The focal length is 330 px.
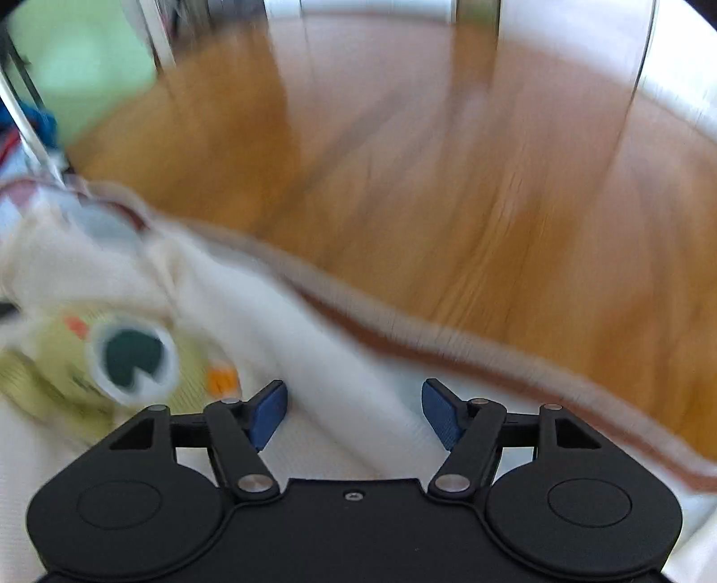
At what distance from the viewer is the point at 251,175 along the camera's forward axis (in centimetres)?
32.7

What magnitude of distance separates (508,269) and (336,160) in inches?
8.08

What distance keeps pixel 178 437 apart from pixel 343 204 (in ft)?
0.799

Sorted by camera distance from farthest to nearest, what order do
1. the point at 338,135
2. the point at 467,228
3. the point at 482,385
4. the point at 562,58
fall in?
the point at 562,58
the point at 338,135
the point at 467,228
the point at 482,385

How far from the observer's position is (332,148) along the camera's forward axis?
33.9 cm

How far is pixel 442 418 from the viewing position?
110 mm

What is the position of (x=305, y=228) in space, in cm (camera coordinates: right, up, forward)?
(-3.9, 6.5, 27.3)

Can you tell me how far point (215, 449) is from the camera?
0.069 metres

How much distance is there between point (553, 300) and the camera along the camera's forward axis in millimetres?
219

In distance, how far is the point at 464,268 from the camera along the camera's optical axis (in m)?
0.238

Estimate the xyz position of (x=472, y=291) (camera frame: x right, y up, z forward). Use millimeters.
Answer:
(85, 11, 226)

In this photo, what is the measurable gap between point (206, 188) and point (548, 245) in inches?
13.65

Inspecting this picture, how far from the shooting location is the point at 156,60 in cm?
64.0

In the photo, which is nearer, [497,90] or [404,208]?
[404,208]

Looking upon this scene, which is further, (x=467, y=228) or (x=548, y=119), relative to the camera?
(x=548, y=119)

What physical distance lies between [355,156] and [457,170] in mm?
107

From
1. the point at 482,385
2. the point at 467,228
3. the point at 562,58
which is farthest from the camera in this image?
the point at 562,58

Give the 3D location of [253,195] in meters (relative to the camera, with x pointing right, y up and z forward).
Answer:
(-0.097, 0.109, 0.306)

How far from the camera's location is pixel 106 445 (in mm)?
61

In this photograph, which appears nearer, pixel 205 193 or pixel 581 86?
pixel 205 193

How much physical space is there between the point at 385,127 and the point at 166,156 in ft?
1.007

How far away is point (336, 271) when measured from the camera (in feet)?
0.802

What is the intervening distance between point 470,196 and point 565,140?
0.220m
